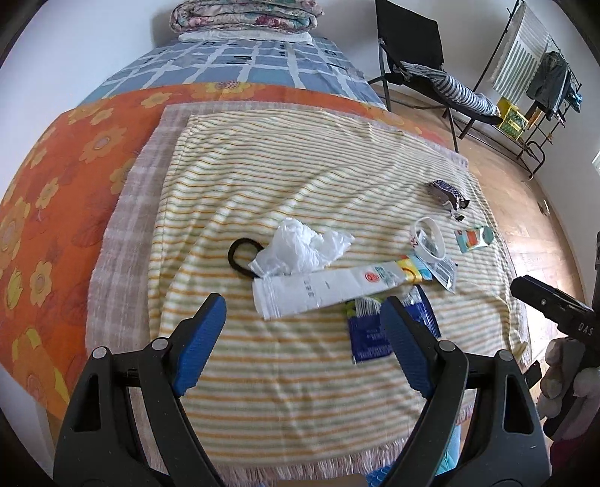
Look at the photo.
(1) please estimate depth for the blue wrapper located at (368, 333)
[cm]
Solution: Estimated at 19.1 centimetres.
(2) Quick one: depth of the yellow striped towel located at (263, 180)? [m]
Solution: Maybe 0.265 metres.
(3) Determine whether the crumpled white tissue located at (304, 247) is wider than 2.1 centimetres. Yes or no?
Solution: Yes
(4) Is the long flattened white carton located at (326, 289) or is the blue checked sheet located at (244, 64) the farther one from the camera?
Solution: Farther: the blue checked sheet
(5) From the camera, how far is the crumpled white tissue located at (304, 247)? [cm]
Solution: Estimated at 19.7 centimetres.
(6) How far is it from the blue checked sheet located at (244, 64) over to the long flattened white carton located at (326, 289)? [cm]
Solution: Approximately 73.5 centimetres.
